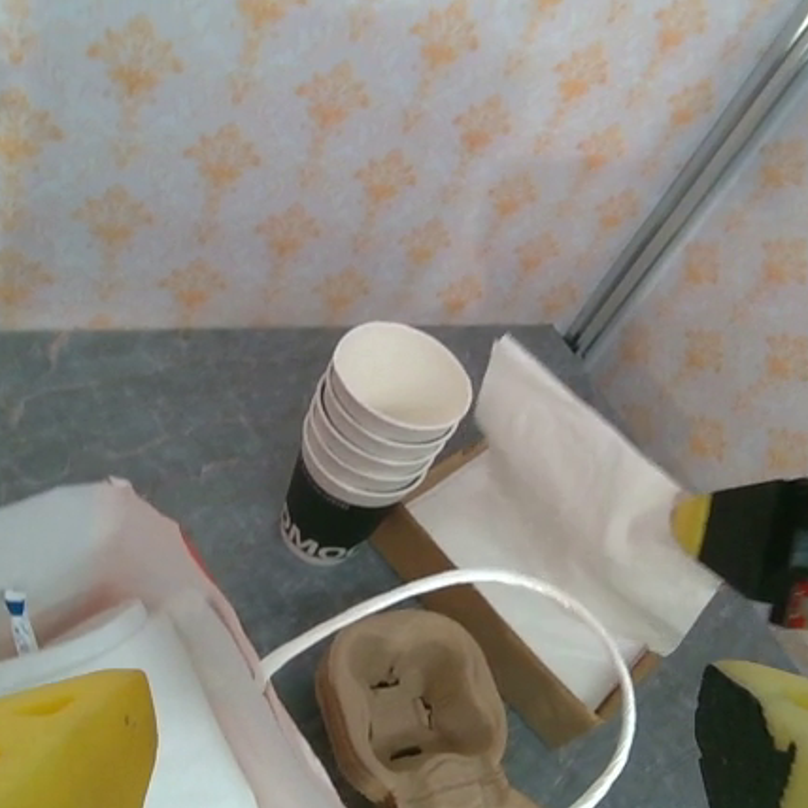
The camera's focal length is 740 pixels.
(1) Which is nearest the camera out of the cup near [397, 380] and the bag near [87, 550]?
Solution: The bag is closer to the camera.
